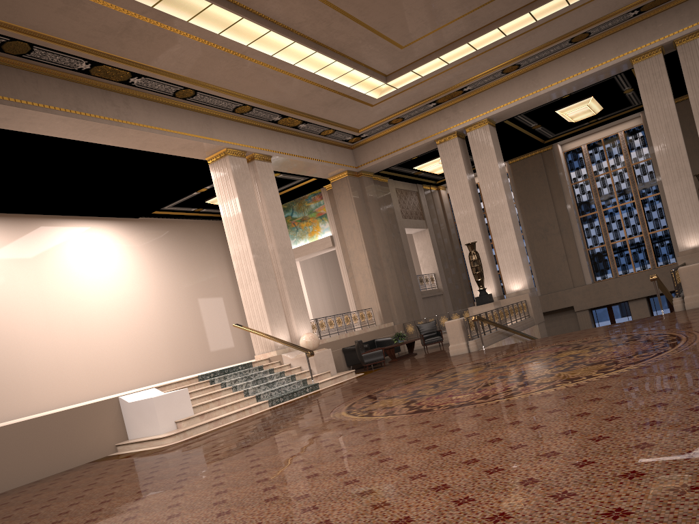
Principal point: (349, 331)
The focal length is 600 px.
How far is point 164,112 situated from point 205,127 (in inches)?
49.2

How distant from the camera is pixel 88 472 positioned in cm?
894

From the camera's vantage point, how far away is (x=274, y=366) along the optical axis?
14.9m

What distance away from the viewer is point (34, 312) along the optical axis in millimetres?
16105

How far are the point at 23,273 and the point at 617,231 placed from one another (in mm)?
20544

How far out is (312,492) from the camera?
14.7ft

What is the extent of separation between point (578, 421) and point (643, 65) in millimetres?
14728

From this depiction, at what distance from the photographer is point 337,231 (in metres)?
21.3

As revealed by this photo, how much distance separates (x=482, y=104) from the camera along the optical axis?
17919 mm

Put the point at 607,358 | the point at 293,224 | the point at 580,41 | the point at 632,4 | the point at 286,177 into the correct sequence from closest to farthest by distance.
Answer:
the point at 607,358, the point at 632,4, the point at 580,41, the point at 286,177, the point at 293,224

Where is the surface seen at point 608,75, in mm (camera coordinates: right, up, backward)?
(7232, 7139, -16789)

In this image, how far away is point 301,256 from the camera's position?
2220cm

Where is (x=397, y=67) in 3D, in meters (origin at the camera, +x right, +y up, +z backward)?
(1.24, 6.79, -15.52)

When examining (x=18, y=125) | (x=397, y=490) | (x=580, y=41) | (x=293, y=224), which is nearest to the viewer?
(x=397, y=490)

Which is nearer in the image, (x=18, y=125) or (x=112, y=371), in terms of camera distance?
(x=18, y=125)

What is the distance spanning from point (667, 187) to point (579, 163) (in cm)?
841

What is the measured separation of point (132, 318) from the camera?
733 inches

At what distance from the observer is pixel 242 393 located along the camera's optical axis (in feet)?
41.2

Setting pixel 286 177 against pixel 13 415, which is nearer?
pixel 13 415

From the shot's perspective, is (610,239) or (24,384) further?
(610,239)

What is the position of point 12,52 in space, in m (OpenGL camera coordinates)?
(-5.87, 4.85, -10.48)

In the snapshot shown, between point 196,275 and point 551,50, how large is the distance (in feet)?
43.4

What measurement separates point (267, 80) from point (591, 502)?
13.4 m
